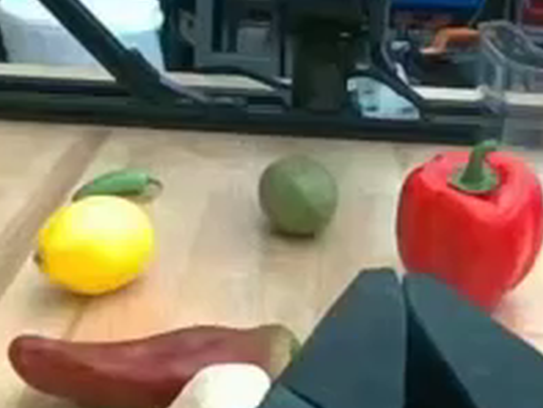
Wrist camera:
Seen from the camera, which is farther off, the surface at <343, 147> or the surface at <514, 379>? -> The surface at <343, 147>, it's more distant.
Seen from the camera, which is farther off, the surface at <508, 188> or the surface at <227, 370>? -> The surface at <508, 188>, it's more distant.
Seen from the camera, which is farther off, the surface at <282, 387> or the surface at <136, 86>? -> The surface at <136, 86>, it's more distant.
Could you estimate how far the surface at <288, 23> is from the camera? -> 74.2 cm.
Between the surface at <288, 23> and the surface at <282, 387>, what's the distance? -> 68.7 cm
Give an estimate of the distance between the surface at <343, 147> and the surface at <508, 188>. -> Estimated: 28.3 cm.
